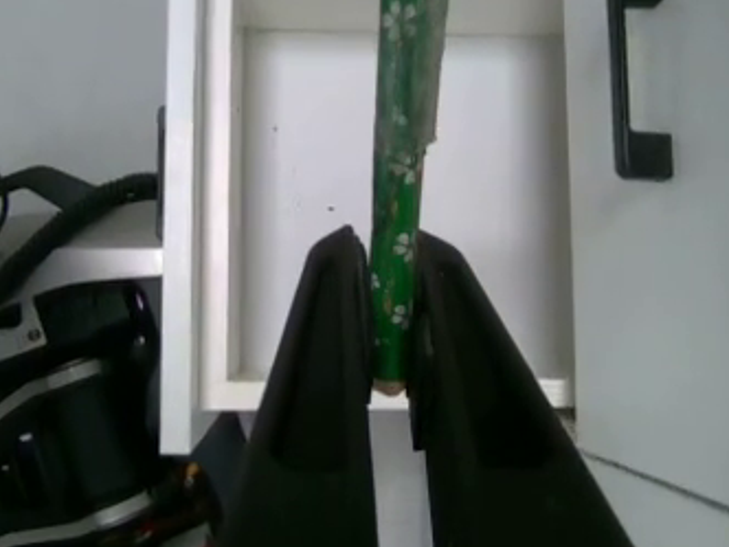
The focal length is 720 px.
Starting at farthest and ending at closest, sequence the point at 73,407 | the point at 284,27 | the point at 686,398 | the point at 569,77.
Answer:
the point at 73,407, the point at 284,27, the point at 569,77, the point at 686,398

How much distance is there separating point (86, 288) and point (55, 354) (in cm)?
7.8

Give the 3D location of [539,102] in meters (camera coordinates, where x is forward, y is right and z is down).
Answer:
(0.593, 0.143, -0.141)

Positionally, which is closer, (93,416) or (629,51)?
(629,51)

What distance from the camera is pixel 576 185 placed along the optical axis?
406 mm

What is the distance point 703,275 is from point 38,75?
2.991 feet

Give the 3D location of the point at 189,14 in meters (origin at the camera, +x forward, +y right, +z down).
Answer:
(0.419, -0.104, -0.154)

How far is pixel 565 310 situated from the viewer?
0.586m

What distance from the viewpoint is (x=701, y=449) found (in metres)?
0.285

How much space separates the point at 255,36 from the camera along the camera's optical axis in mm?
598

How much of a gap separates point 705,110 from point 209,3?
31.1 centimetres

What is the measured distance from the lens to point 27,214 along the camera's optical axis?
2.424 feet

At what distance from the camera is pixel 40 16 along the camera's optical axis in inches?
37.26

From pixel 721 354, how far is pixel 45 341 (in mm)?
648

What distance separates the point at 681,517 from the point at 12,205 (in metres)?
0.696

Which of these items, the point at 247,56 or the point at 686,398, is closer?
the point at 686,398

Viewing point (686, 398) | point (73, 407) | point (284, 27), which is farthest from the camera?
point (73, 407)

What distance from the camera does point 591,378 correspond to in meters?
0.389

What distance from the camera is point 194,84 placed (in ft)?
1.375

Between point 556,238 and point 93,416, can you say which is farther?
point 93,416

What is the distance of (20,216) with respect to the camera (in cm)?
70.6

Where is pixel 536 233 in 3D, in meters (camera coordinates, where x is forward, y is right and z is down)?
(0.589, 0.140, -0.032)

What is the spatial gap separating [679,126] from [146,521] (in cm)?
67.2
